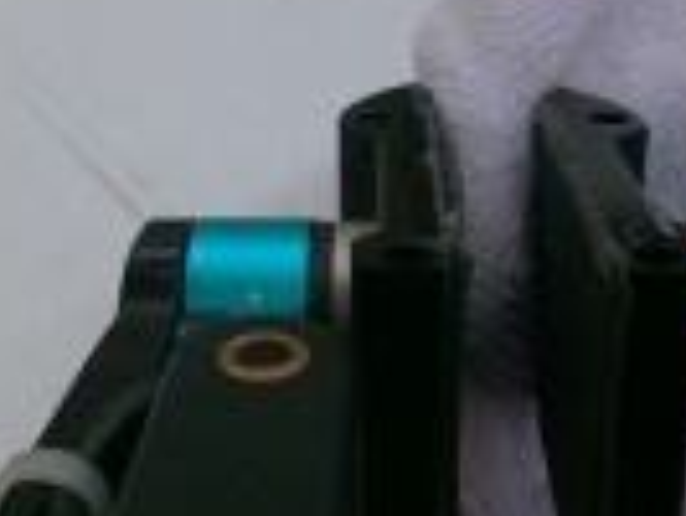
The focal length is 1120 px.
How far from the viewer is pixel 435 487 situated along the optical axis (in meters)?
0.083

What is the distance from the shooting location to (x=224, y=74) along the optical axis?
237 millimetres

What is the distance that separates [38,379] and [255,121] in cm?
7.0

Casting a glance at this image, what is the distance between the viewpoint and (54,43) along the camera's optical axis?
240 mm

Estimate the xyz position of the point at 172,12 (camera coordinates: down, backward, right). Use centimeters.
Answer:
(-5.5, -24.8, -3.8)

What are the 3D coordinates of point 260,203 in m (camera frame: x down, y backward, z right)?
(-0.011, -0.215, -0.016)

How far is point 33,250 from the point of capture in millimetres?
206

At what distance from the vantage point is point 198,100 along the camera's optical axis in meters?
0.232

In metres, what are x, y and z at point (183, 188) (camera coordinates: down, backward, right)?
(-0.014, -0.216, -0.031)

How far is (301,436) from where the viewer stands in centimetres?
6.4

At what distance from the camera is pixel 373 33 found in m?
0.248

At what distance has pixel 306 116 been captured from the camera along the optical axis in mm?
231

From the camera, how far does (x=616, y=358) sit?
0.078 meters
